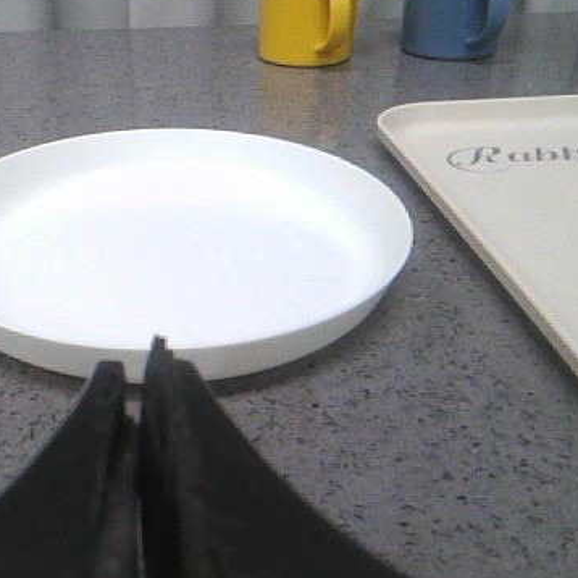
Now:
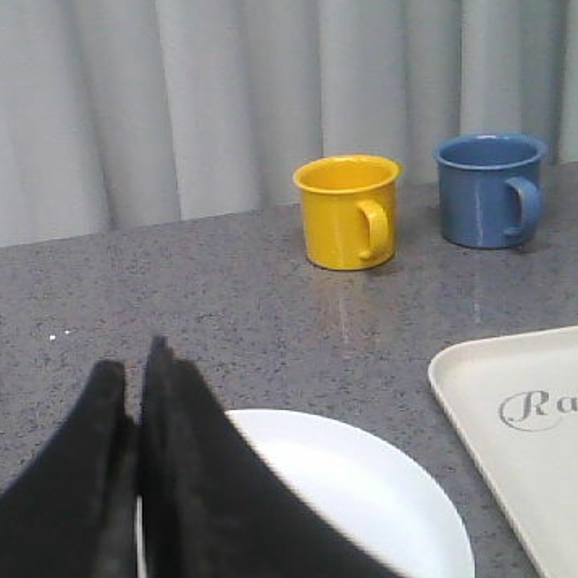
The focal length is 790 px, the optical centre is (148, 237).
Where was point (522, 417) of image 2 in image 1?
[471, 163]
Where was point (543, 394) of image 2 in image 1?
[494, 149]
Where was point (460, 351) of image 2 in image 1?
[412, 109]
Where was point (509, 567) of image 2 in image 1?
[446, 262]
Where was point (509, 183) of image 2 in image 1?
out of view
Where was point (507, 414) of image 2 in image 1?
[456, 160]
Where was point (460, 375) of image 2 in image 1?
[410, 131]
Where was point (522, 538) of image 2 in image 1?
[465, 229]
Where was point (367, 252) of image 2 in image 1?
[323, 43]
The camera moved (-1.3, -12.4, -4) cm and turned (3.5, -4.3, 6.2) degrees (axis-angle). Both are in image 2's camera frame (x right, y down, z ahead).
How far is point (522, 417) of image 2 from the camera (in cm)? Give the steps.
Same point in image 1: (471, 163)
Lens distortion: small
Corrected for the turn = (471, 163) rotated by (-3.5, 4.3, -6.2) degrees = (533, 171)
Disparity in y = 171 - 417 = -246 px
Pixels from centre = 171 - 237 = -66 px
Depth = (focal length * move down - pixels from centre * move ahead) / disparity = (790 * (-12.4) - (-66) * (-4)) / (-246) = (-9796 - 264) / (-246) = -10060 / (-246) = 40.9 cm
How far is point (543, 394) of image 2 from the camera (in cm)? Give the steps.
Same point in image 1: (494, 149)
Lens distortion: small
Corrected for the turn = (494, 149) rotated by (-3.5, 4.3, -6.2) degrees = (555, 154)
Disparity in y = 154 - 394 = -240 px
Pixels from centre = 154 - 237 = -83 px
Depth = (focal length * move down - pixels from centre * move ahead) / disparity = (790 * (-12.4) - (-83) * (-4)) / (-240) = (-9796 - 332) / (-240) = -10128 / (-240) = 42.2 cm
